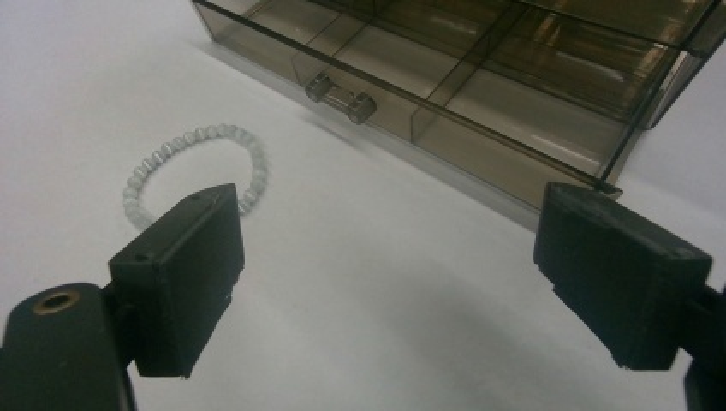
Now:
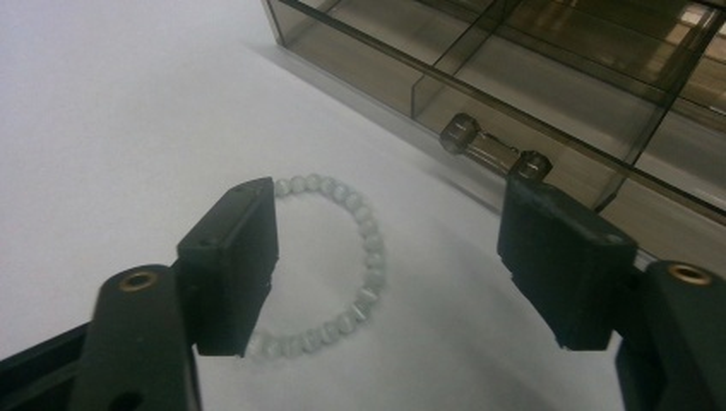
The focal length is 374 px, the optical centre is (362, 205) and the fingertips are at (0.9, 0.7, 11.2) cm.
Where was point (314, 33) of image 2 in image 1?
[240, 32]
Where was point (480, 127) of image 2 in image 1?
[332, 82]
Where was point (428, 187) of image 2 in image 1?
[304, 129]
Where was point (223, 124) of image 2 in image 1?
[165, 97]
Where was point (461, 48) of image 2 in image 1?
[336, 33]
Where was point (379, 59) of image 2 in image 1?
[268, 41]
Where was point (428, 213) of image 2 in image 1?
[301, 146]
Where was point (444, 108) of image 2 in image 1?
[310, 71]
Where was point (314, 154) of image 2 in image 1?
[226, 112]
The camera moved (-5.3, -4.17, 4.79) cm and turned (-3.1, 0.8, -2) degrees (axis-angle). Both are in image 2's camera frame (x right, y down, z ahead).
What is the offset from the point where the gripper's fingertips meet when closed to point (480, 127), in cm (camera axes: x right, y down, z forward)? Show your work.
Same point in image 1: (332, 82)
Lens distortion: small
Corrected for the turn = (332, 82) rotated by (3.1, -0.8, 2) degrees = (331, 58)
Disparity in x = 331 - 480 = -149 px
Pixels from centre = 331 - 362 = -31 px
Depth = (focal length * move right - pixels from centre * move ahead) / disparity = (374 * (-5.3) - (-31) * 4.79) / (-149) = (-1982.2 - (-148.49)) / (-149) = -1833.71 / (-149) = 12.3 cm
Right of the camera = (x - centre x) * depth / focal length = (480 - 362) * 12.3 / 374 = 3.9 cm
Down from the camera = (y - centre y) * depth / focal length = (127 - 205) * 12.3 / 374 = -2.6 cm
Offset = (right, down, depth) - fingertips = (3.9, -2.6, 12.3) - (0.9, 0.7, 11.2) = (3.0, -3.3, 1.1) cm
Between the fingers? no
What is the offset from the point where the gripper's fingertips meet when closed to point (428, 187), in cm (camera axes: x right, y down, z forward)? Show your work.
Same point in image 1: (304, 129)
Lens distortion: small
Corrected for the turn = (304, 129) rotated by (3.1, -0.8, 2) degrees = (301, 105)
Disparity in x = 301 - 428 = -127 px
Pixels from centre = 301 - 362 = -61 px
Depth = (focal length * move right - pixels from centre * move ahead) / disparity = (374 * (-5.3) - (-61) * 4.79) / (-127) = (-1982.2 - (-292.19)) / (-127) = -1690.01 / (-127) = 13.3 cm
Right of the camera = (x - centre x) * depth / focal length = (428 - 362) * 13.3 / 374 = 2.3 cm
Down from the camera = (y - centre y) * depth / focal length = (187 - 205) * 13.3 / 374 = -0.6 cm
Offset = (right, down, depth) - fingertips = (2.3, -0.6, 13.3) - (0.9, 0.7, 11.2) = (1.4, -1.3, 2.1) cm
Between the fingers? no
